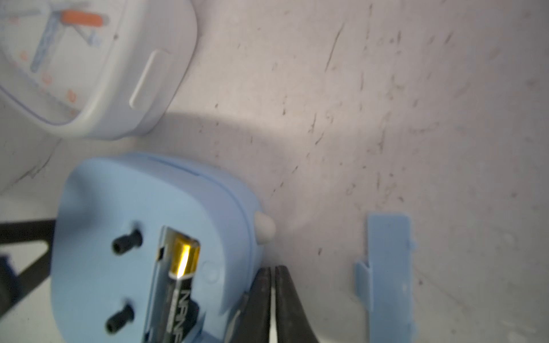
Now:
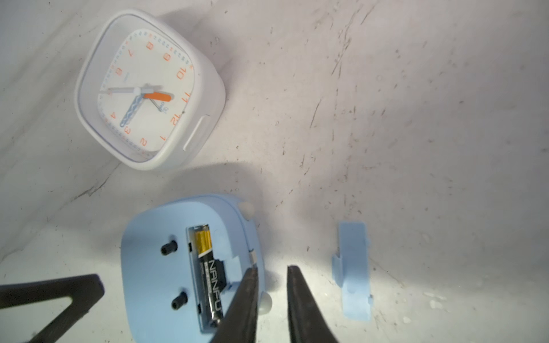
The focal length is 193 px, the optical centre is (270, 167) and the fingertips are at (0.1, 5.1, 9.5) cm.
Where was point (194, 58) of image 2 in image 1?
out of view
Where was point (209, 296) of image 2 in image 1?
[166, 335]
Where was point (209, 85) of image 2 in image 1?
[163, 2]
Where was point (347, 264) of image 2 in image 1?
[379, 275]
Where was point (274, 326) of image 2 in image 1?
out of view
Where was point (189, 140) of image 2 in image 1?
[137, 91]
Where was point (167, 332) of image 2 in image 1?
out of view
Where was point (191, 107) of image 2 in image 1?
[128, 29]
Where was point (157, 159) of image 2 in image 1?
[86, 120]
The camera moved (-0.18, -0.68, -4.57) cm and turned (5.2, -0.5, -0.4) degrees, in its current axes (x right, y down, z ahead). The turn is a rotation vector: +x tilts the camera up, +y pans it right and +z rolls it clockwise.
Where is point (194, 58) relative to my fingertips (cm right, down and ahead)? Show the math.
In image 1: out of view, so can't triangulate
Depth by eye: about 12.0 cm
Right of the camera: about -4.7 cm
Down from the camera: about -6.3 cm
From the fingertips = (right, down, depth) - fingertips = (-4.7, -6.3, 12.0) - (0.1, 5.1, 9.5) = (-4.8, -11.4, 2.5) cm
Between the fingers? no
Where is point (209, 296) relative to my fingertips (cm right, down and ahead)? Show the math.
In image 1: (166, 335)
Lens distortion: small
With the camera's turn undone = (166, 335) rotated by (-5.2, 0.5, 0.4) degrees = (158, 367)
Disparity in y = 367 - 296 = 71 px
Pixels from centre = 367 - 167 = 200 px
Depth = (focal length * move down - pixels from centre * move ahead) / disparity = (193 * (-0.68) - 200 * (-4.57)) / 71 = (-131.24 - (-914)) / 71 = 782.76 / 71 = 11.0 cm
Right of the camera: about -3.5 cm
Down from the camera: about 6.9 cm
From the fingertips = (right, down, depth) - fingertips = (-3.5, 6.9, 11.0) - (0.1, 5.1, 9.5) = (-3.6, 1.8, 1.5) cm
Between the fingers? no
